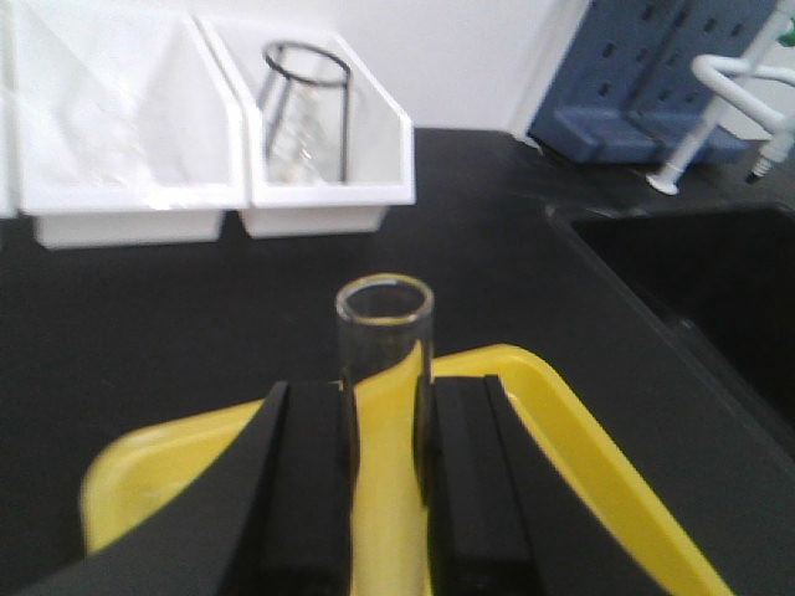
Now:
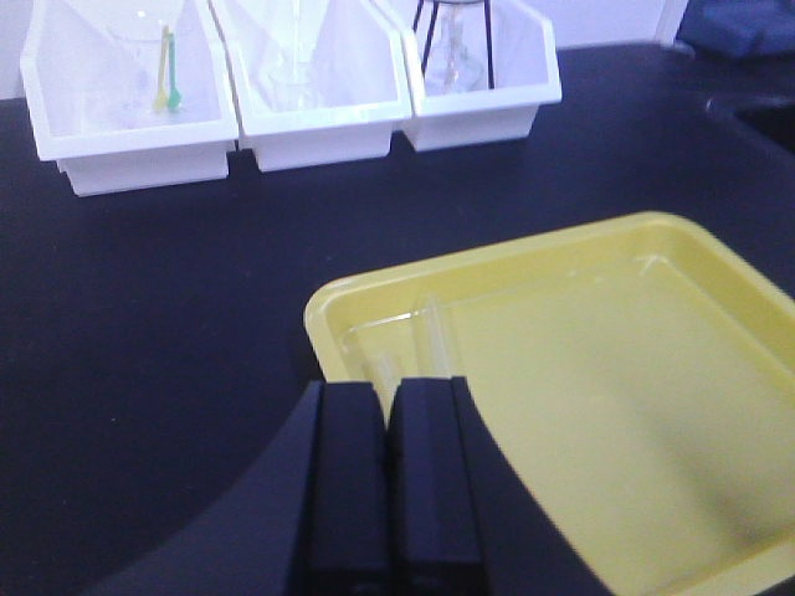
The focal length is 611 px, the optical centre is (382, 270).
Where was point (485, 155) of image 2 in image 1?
[327, 249]
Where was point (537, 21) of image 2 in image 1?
[397, 114]
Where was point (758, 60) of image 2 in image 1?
[596, 167]
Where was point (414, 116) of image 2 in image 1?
[249, 204]
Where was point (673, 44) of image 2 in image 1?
[524, 139]
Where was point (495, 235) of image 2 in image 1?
[326, 357]
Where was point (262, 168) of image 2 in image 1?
[49, 244]
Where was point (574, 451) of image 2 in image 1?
out of view
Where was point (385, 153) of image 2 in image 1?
[212, 236]
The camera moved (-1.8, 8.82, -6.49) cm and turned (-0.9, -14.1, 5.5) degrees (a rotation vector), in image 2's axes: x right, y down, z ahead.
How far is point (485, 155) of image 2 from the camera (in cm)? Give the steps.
In image 1: (327, 249)
Lens distortion: small
Corrected for the turn = (327, 249) rotated by (0.9, 14.1, -5.5) degrees = (476, 237)
Shift in y = 237 - 155 = 82 px
Pixels from centre = 237 - 270 = -33 px
Depth = (focal length · move down - pixels from centre · move ahead) / shift = (611 · 8.82 - (-33) · (-6.49)) / 82 = (5389.02 - 214.17) / 82 = 5174.85 / 82 = 63.1 cm
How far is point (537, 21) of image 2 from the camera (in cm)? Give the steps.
In image 1: (397, 114)
Lens distortion: small
Corrected for the turn = (397, 114) rotated by (0.9, 14.1, -5.5) degrees = (535, 90)
Shift in y = 90 - 21 = 69 px
Pixels from centre = 90 - 270 = -180 px
Depth = (focal length · move down - pixels from centre · move ahead) / shift = (611 · 8.82 - (-180) · (-6.49)) / 69 = (5389.02 - 1168.2) / 69 = 4220.82 / 69 = 61.2 cm
